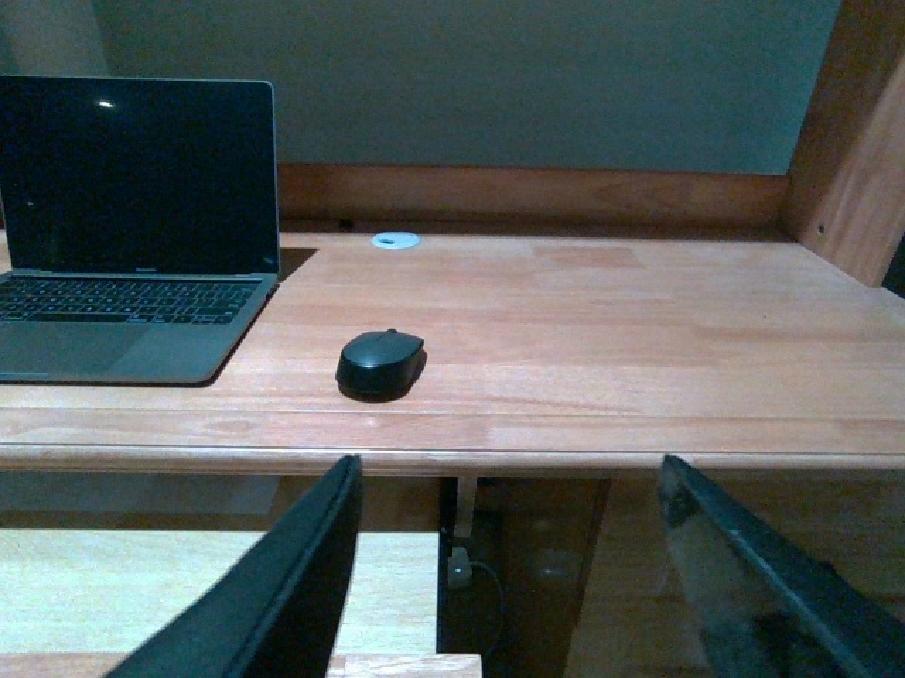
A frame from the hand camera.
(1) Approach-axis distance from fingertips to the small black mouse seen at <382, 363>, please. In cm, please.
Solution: Close to 28.6 centimeters.
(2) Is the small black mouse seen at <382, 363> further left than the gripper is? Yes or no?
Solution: yes
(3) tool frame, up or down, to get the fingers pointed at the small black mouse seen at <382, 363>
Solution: Go down.
